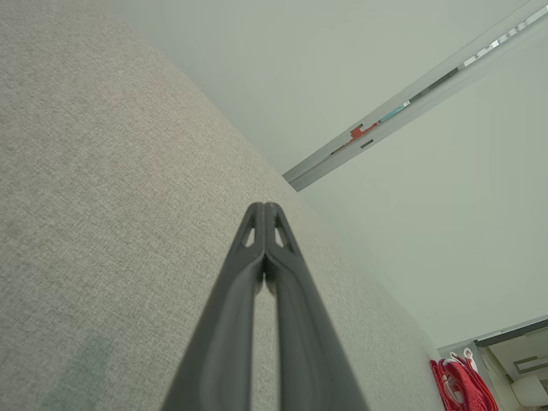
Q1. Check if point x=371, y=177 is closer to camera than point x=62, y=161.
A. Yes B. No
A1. B

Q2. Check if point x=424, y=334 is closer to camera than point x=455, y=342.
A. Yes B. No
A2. A

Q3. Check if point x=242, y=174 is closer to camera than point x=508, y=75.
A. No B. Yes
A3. B

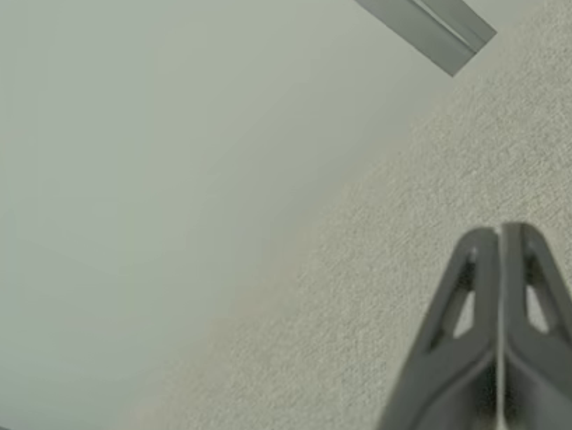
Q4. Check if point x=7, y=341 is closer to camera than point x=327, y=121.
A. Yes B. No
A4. B

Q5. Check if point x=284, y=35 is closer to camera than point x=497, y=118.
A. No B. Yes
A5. A

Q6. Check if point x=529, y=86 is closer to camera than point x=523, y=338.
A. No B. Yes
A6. A

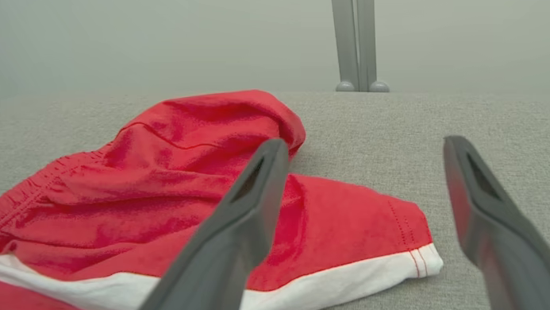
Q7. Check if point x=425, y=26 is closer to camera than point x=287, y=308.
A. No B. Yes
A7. A

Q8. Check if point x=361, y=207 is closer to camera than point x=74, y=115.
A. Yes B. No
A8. A

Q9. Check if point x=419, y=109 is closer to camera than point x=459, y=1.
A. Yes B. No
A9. A

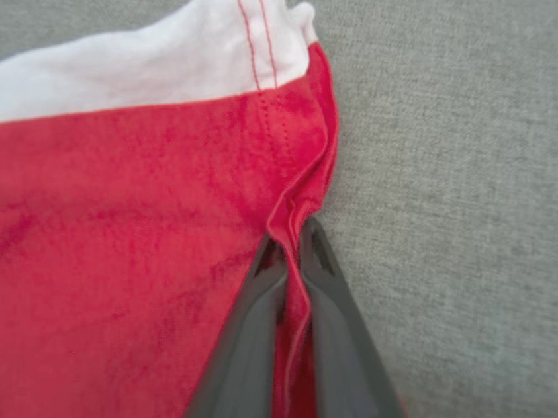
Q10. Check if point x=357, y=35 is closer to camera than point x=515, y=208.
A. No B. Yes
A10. A

